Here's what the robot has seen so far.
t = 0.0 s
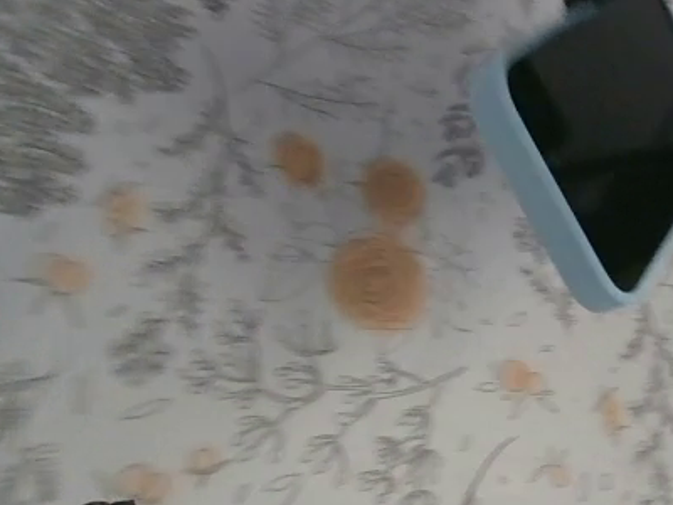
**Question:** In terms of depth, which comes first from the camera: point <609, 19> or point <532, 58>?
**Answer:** Point <532, 58>.

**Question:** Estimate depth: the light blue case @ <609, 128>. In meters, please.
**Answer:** 0.206 meters.

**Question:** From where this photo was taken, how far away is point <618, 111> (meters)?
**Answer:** Maybe 0.213 meters.

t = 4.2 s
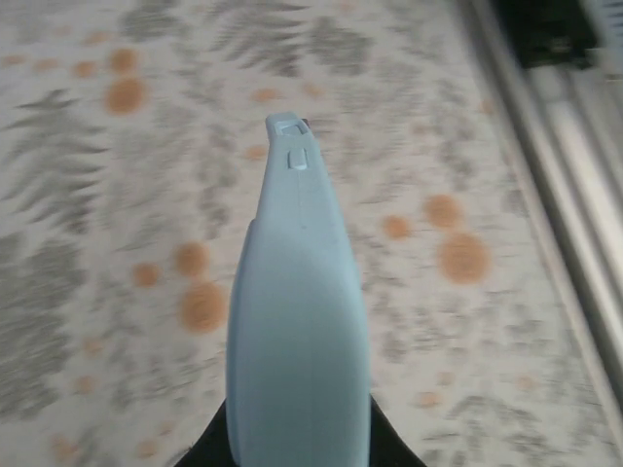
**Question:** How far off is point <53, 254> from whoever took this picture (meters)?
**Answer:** Looks like 0.341 meters.

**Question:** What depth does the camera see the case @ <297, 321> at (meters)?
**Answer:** About 0.067 meters from the camera.

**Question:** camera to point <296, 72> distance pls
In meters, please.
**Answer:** The camera is 0.384 meters from point <296, 72>.

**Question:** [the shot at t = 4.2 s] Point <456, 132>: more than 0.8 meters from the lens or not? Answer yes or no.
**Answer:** no

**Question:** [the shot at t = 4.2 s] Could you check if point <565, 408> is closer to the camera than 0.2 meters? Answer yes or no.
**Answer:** no

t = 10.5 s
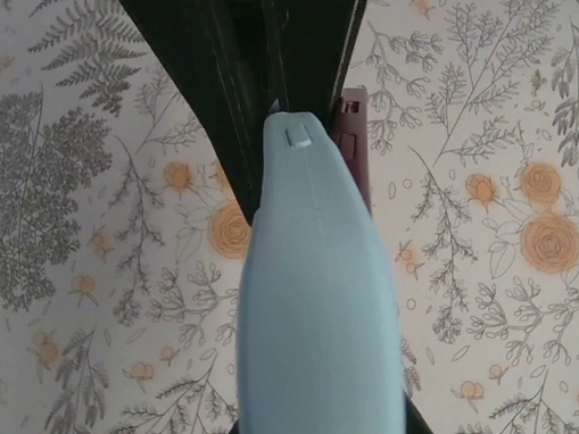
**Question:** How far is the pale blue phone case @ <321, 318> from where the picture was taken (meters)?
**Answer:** It's roughly 0.074 meters from the lens.

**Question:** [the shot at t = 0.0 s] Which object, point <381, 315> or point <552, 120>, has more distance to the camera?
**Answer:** Probably point <381, 315>.

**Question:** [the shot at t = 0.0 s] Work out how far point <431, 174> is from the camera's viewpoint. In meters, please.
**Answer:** It's about 0.305 meters away.

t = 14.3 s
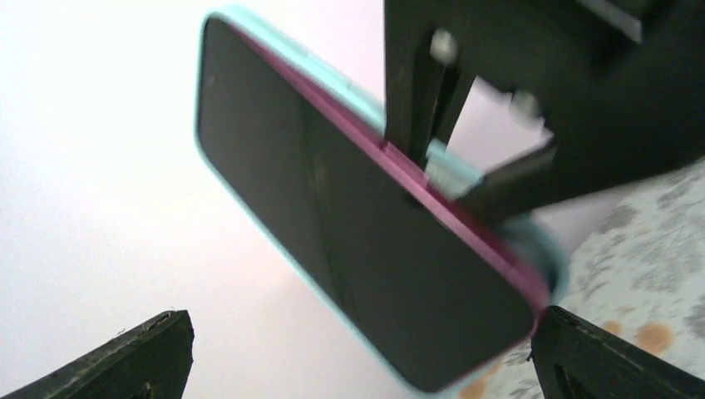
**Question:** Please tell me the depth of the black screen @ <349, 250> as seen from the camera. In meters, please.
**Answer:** The black screen @ <349, 250> sits about 0.122 meters away.

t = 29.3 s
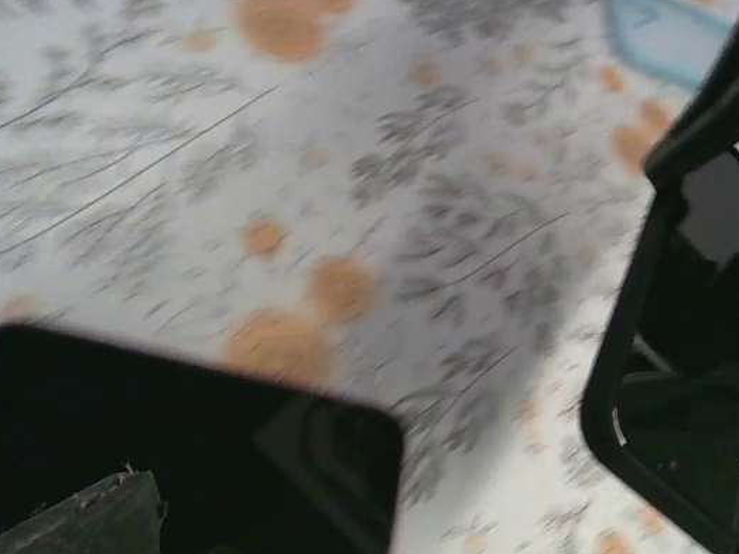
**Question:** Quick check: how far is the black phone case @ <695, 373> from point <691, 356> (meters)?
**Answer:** I get 0.005 meters.

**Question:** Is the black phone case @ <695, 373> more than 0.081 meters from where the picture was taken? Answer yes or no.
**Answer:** yes

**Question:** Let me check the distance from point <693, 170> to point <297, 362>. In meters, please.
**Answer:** Around 0.161 meters.

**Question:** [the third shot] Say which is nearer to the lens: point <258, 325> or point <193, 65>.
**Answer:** The closer one is point <258, 325>.

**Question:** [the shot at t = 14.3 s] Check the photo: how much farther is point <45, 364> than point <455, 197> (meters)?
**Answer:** About 0.276 meters.

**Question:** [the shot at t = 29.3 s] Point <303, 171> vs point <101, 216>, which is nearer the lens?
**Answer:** Point <101, 216> sits closer.

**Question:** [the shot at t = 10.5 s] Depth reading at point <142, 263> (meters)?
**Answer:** Around 0.329 meters.

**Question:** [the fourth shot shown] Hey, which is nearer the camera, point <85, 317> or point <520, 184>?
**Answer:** Point <520, 184> is closer to the camera.

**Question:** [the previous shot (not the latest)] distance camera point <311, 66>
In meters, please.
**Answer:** Looks like 0.113 meters.

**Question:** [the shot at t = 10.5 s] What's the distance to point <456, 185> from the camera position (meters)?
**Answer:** Maybe 0.321 meters.

